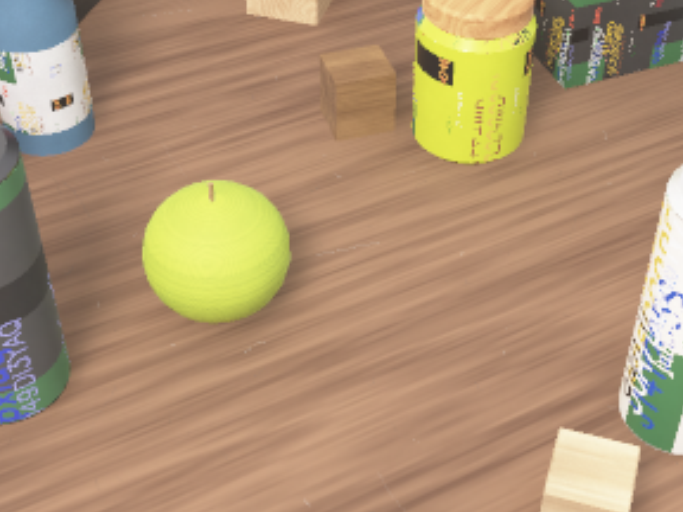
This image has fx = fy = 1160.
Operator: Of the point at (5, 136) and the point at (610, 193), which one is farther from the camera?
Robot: The point at (610, 193)
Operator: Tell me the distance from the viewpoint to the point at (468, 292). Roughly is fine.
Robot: Roughly 0.58 m
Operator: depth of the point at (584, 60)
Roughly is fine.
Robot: Roughly 0.70 m
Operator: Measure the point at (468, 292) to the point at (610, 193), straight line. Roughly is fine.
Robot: Roughly 0.12 m
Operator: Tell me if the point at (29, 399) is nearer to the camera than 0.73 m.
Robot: Yes
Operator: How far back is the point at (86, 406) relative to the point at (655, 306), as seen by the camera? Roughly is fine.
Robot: Roughly 0.07 m
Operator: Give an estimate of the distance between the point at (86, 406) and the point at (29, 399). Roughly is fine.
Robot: Roughly 0.03 m
